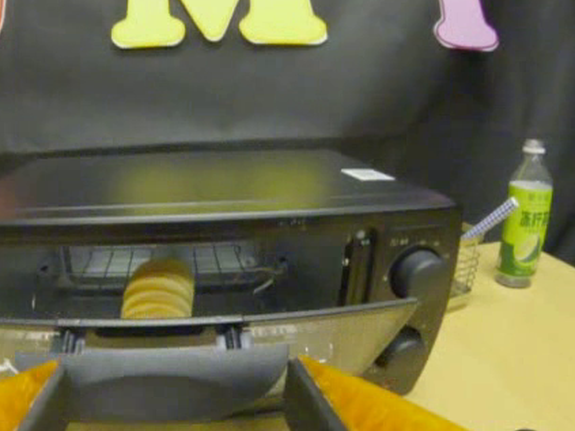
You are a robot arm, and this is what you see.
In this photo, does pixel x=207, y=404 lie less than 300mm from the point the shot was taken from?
yes
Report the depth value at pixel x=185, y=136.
Around 625mm.
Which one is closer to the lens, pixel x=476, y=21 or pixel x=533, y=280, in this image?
Pixel x=533, y=280 is closer.
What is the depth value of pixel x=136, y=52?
Looks like 591mm.
